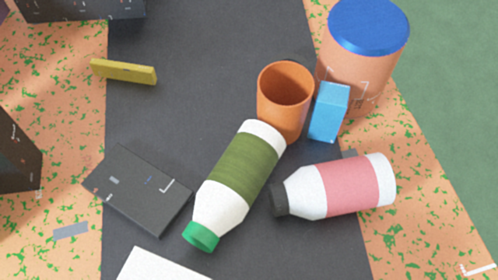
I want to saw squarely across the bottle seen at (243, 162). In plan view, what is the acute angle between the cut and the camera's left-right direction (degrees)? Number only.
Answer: 28
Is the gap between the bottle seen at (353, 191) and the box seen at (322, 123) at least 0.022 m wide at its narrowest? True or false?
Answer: True
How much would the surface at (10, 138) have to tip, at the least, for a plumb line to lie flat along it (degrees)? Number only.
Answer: 0
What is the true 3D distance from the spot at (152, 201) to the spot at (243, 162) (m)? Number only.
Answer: 0.094
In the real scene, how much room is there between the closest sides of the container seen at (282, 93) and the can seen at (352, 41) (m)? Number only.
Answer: 0.024
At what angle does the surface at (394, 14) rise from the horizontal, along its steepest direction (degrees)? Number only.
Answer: 0
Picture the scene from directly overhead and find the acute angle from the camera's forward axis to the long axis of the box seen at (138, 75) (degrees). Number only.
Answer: 81
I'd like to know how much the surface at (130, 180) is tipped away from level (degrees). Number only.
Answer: 0
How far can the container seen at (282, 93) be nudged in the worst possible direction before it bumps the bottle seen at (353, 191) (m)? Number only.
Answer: 0.039
